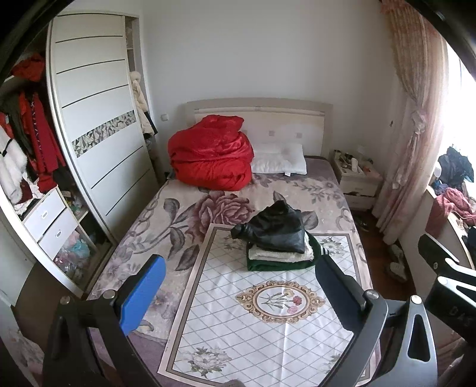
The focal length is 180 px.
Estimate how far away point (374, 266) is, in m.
1.19
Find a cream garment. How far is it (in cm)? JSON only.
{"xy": [279, 255], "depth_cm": 79.4}
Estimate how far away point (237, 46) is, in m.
1.29
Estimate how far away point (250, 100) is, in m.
1.59
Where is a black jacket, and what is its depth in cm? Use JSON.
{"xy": [273, 228], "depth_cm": 84.0}
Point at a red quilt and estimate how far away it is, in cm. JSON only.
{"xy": [211, 157], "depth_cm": 128.8}
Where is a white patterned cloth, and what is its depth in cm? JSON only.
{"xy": [252, 322], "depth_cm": 64.3}
